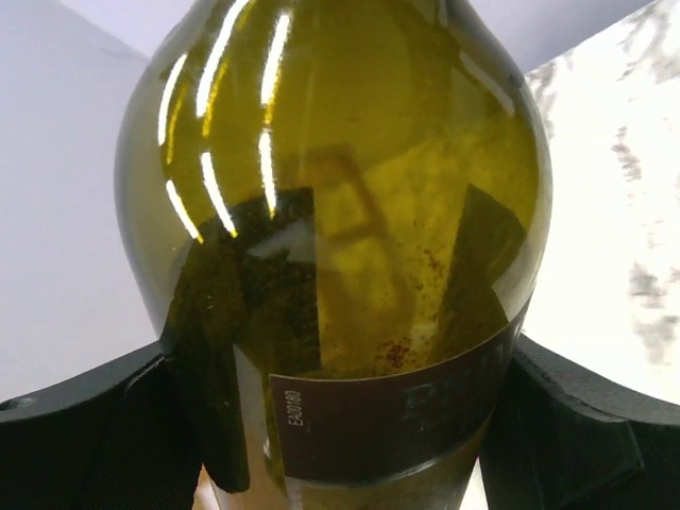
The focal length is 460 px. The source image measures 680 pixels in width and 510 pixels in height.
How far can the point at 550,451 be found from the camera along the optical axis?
7.8cm

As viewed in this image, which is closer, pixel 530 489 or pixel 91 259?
pixel 530 489

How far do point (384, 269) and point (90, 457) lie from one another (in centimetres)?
5.8

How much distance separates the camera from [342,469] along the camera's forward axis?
0.068 meters

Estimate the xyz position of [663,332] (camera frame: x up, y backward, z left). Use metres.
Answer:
(-0.059, -0.333, -0.247)

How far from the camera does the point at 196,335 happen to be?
6.2 cm

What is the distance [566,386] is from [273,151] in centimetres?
6.7

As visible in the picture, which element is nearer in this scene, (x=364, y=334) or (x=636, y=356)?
(x=364, y=334)

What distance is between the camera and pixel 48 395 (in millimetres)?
83

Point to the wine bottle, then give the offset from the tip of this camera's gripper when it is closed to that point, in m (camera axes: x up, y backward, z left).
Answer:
(338, 213), offset (0.025, 0.095, 0.002)

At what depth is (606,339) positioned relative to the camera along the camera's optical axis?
365mm

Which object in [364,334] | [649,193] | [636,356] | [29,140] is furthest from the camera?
[29,140]

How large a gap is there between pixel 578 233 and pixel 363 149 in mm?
435

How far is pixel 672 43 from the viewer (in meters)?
0.429

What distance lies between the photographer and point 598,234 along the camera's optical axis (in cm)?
40.8

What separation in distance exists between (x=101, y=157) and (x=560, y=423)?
2.305ft

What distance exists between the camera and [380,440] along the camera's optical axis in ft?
0.212

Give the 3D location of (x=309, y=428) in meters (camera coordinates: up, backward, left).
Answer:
(-0.024, -0.064, 0.004)
